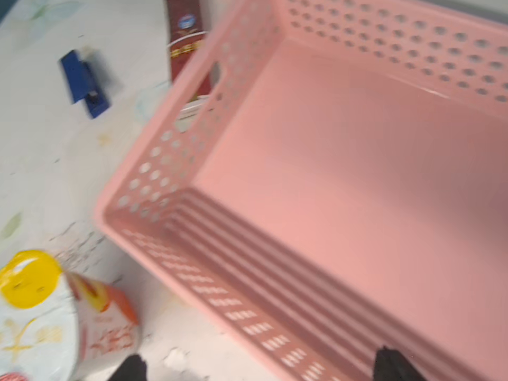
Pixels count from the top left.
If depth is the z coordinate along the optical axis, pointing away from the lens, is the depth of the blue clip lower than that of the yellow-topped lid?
no
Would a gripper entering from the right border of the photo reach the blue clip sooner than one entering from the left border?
no
